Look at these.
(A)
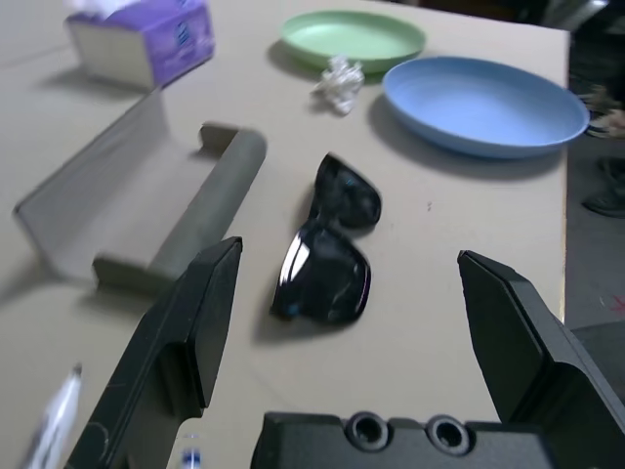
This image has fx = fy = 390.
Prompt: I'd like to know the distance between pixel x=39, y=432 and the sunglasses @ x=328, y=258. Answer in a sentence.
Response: The vector from pixel x=39, y=432 to the sunglasses @ x=328, y=258 has a length of 16.1 centimetres.

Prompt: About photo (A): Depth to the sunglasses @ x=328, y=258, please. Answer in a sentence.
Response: From where the picture was taken, the sunglasses @ x=328, y=258 are about 23.7 centimetres away.

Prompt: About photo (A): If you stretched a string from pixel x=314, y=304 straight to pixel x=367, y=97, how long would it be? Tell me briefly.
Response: Pixel x=314, y=304 and pixel x=367, y=97 sit about 29.2 centimetres from each other.

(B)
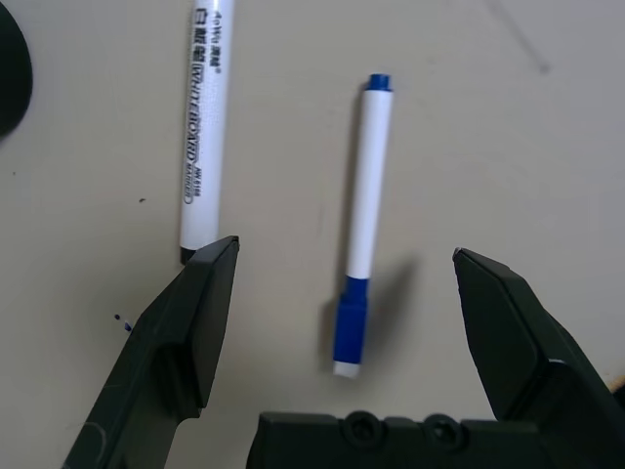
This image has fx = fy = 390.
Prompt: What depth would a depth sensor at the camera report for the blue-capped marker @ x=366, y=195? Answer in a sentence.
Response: The camera sees the blue-capped marker @ x=366, y=195 at a depth of 13.6 centimetres.

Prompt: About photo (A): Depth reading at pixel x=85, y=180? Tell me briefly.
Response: The z-distance from the camera to pixel x=85, y=180 is 23.8 centimetres.

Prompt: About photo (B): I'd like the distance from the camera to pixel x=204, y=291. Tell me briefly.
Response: From the lens, pixel x=204, y=291 is about 9.2 centimetres away.

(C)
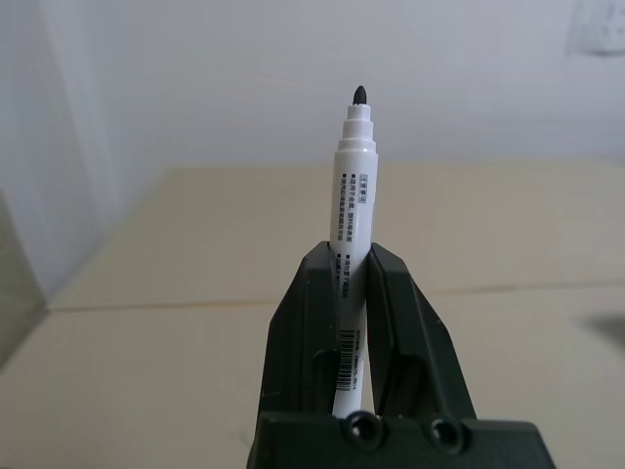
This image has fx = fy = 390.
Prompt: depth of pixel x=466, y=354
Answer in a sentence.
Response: As far as I can tell, pixel x=466, y=354 is 34.5 centimetres from the camera.

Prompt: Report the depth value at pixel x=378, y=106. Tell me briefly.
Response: From the lens, pixel x=378, y=106 is about 80.7 centimetres away.

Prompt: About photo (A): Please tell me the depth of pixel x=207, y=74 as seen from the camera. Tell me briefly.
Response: The camera sees pixel x=207, y=74 at a depth of 44.9 centimetres.

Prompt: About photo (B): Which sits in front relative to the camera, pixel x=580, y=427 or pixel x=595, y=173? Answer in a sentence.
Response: When pixel x=580, y=427 and pixel x=595, y=173 are compared by distance to the camera, the closer is pixel x=580, y=427.

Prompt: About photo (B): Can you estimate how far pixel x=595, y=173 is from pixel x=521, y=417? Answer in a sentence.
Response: The direct distance between pixel x=521, y=417 and pixel x=595, y=173 works out to 8.6 centimetres.

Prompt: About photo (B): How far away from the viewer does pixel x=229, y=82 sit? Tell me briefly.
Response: Measured from the camera, pixel x=229, y=82 is 13.9 centimetres away.

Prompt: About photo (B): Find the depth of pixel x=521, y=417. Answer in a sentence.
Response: From where the picture was taken, pixel x=521, y=417 is about 8.5 centimetres away.

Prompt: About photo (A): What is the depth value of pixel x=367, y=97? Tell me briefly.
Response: The image puts pixel x=367, y=97 at a depth of 42.7 centimetres.

